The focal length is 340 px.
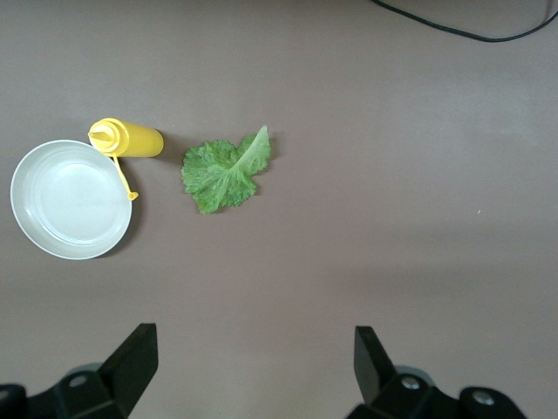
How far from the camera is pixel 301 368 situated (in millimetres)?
617

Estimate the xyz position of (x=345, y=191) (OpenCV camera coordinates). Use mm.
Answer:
(107, -32, 565)

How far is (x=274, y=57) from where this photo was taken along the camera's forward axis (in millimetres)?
533

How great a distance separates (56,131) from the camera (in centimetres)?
55.6

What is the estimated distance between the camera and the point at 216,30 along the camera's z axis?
0.528 meters

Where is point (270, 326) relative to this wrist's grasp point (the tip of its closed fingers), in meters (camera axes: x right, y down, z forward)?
(-0.009, 0.146, 0.441)

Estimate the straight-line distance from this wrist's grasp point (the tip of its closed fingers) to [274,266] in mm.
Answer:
425

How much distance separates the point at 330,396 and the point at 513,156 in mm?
529

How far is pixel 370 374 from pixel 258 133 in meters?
0.431

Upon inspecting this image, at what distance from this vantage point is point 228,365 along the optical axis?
61.8cm

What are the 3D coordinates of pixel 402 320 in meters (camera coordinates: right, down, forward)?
(0.215, 0.196, 0.599)

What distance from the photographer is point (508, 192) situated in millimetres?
562

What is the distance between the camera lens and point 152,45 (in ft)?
1.748

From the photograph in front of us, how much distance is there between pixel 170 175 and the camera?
1.858ft

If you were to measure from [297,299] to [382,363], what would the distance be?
49.1 centimetres

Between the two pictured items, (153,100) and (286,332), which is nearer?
(153,100)

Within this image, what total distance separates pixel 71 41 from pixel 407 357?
78.3 cm

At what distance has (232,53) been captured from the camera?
0.533 meters

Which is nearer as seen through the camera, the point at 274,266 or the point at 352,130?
the point at 352,130

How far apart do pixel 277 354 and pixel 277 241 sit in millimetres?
213

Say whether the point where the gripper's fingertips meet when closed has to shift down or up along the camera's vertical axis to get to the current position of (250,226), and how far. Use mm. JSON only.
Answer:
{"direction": "up", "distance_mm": 33}

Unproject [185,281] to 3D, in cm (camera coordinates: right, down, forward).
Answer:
(-17.0, 12.4, 59.4)

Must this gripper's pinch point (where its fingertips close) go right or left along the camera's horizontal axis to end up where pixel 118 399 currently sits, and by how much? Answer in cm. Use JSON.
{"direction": "left", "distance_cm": 4.5}

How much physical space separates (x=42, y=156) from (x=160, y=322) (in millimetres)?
343

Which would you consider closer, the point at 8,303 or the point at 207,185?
the point at 207,185
